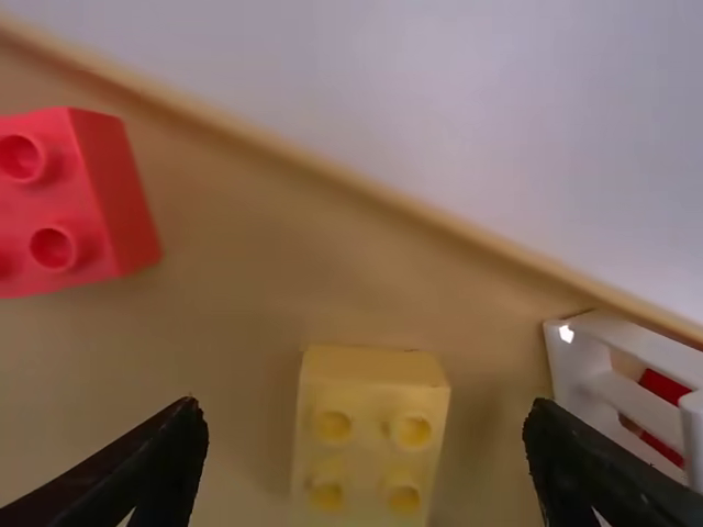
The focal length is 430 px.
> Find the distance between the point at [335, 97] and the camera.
approx. 9.5 cm
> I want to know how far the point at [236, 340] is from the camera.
approx. 10.8 cm
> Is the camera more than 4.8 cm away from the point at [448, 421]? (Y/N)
Y
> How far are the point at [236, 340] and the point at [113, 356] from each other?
approx. 3.2 cm
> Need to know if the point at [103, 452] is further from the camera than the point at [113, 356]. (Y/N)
N
